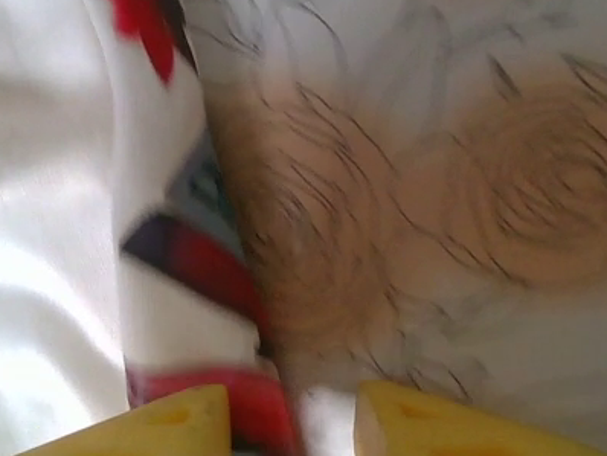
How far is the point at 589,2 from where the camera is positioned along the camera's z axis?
2.75 inches

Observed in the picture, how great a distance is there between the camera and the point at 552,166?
0.076 meters

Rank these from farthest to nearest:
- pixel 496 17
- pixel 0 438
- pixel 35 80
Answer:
pixel 0 438, pixel 35 80, pixel 496 17

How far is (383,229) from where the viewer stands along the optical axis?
88mm

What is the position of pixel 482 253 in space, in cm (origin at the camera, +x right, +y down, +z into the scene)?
(2.4, 0.3, 8.2)

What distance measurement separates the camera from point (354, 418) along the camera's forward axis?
3.83 inches

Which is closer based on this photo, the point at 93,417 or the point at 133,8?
the point at 133,8

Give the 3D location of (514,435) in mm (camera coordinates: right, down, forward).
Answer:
(26, 25, 74)

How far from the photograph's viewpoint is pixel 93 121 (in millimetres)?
115

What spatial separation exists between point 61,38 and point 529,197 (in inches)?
3.65

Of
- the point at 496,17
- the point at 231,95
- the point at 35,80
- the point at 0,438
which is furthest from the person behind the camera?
the point at 0,438

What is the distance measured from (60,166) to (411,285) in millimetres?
77

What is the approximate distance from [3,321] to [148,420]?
0.271 feet

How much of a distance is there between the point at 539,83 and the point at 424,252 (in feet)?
0.091

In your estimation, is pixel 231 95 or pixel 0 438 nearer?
pixel 231 95

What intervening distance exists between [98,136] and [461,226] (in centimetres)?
7.2

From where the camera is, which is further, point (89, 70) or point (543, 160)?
point (89, 70)

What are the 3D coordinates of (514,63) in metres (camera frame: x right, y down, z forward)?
(0.027, -0.021, 0.075)

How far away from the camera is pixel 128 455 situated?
7.2 centimetres

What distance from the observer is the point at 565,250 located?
7.7 cm

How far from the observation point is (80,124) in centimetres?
11.7

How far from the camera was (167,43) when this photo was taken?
9.5 cm

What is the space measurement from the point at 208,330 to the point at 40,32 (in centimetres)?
7.3
